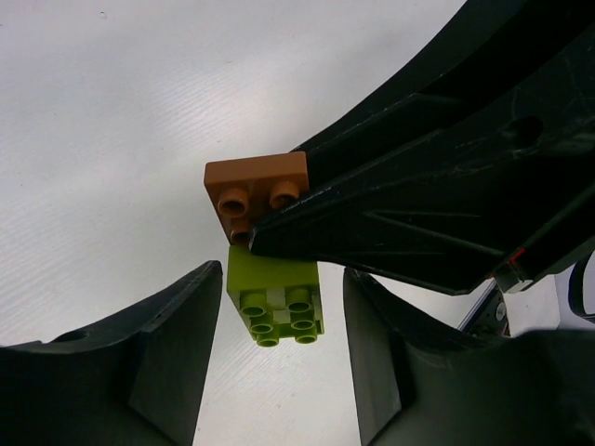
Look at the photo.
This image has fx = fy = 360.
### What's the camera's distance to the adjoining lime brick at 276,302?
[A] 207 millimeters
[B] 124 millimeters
B

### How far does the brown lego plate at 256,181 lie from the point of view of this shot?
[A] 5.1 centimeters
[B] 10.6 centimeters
B

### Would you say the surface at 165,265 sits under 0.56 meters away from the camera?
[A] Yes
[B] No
A

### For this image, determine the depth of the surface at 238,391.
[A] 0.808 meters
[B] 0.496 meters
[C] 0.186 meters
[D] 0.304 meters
D

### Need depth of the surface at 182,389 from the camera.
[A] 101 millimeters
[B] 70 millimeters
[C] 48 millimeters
A

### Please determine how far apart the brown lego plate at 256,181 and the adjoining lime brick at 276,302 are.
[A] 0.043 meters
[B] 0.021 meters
A

